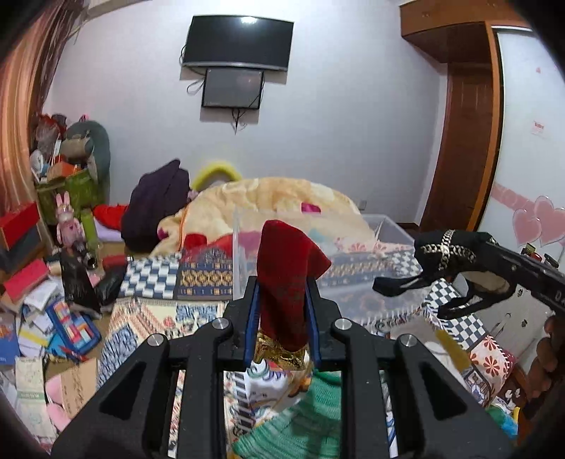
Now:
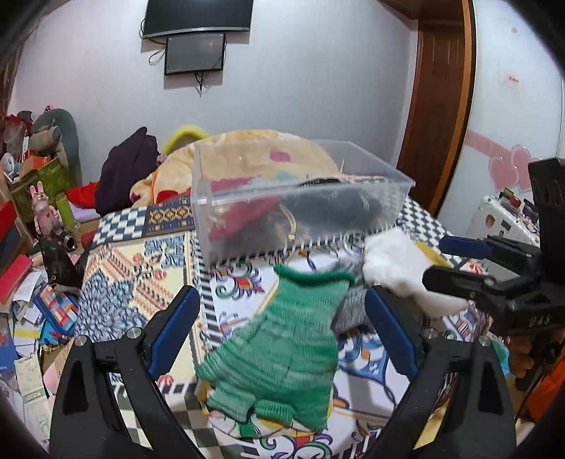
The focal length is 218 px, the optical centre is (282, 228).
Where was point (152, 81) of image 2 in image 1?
[188, 111]
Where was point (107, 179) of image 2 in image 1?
[135, 206]
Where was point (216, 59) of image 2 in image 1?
[253, 97]
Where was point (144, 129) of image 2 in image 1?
[177, 162]
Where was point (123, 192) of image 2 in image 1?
[150, 223]
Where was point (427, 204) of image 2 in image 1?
hidden
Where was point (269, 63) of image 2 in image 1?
[305, 106]
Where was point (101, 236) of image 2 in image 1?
[130, 286]
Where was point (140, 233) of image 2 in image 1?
[171, 294]
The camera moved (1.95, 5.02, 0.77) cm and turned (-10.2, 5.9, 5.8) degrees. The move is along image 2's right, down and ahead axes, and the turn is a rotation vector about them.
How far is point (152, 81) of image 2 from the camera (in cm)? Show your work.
In image 1: (188, 111)
Lens distortion: too large to triangulate
Depth by eye: about 100.5 cm
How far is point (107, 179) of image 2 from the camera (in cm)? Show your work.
In image 1: (135, 206)
Lens distortion: too large to triangulate
Depth by eye: about 59.5 cm
